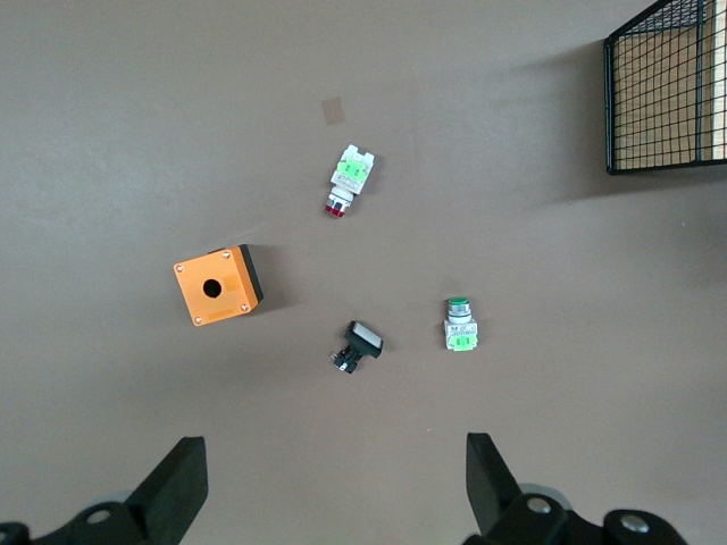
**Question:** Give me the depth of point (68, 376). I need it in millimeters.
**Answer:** 592 mm from the camera.

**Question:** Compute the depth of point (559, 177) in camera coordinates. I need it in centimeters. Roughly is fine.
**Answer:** About 53 cm from the camera.

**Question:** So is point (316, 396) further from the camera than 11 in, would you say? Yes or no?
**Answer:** yes

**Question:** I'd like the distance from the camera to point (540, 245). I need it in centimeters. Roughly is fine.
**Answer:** It's about 55 cm away.

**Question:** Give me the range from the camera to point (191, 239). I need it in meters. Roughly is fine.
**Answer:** 0.55 m, roughly.

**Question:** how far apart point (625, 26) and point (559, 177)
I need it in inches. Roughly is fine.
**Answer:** It's about 7 in.

